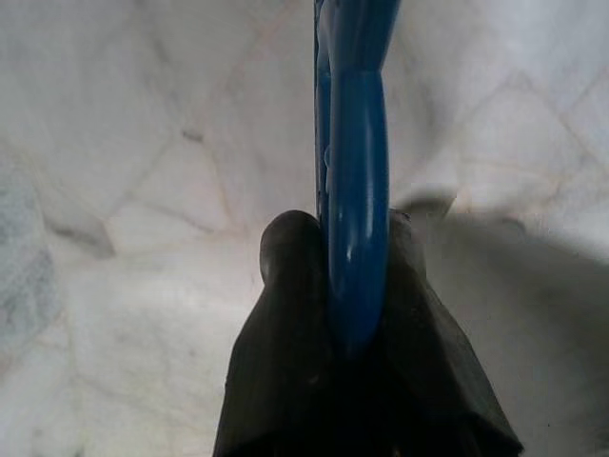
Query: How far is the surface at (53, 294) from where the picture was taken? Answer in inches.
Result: 25.8
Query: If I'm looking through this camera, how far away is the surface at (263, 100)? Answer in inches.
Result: 23.1
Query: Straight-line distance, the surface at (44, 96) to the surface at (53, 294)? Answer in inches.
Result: 12.9
